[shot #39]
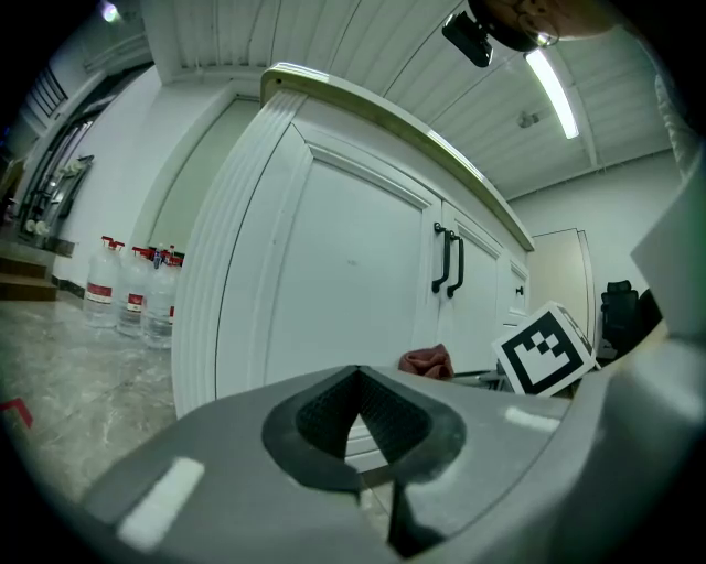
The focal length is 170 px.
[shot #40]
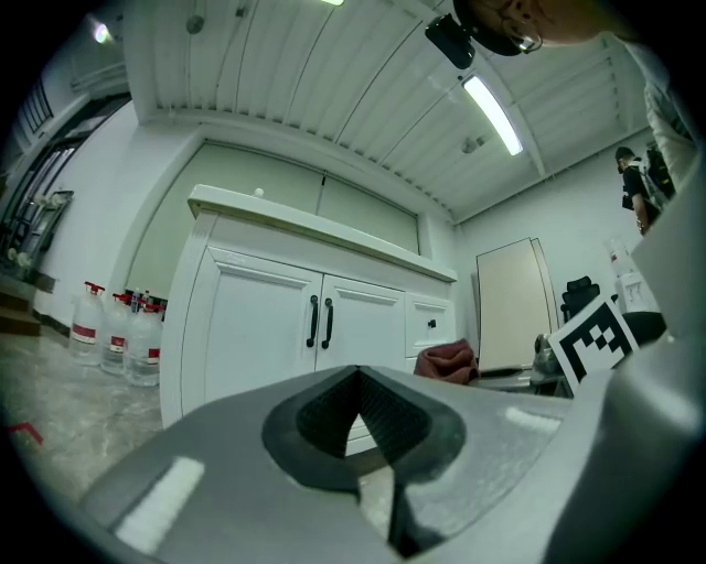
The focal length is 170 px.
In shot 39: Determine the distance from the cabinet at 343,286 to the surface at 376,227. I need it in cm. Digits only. 9.5
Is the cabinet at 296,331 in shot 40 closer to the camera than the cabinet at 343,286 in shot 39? No
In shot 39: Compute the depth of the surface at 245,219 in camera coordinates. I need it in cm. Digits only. 14.8
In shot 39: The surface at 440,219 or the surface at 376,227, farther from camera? surface at 440,219
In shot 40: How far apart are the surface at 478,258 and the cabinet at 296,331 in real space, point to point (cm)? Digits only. 283.9
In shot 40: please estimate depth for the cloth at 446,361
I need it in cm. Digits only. 15.6
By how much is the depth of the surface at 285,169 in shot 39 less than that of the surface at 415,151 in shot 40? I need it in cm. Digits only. 169.1
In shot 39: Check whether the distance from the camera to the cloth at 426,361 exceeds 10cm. Yes
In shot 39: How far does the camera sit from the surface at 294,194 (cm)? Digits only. 17.2
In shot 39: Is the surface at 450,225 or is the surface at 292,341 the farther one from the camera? surface at 450,225
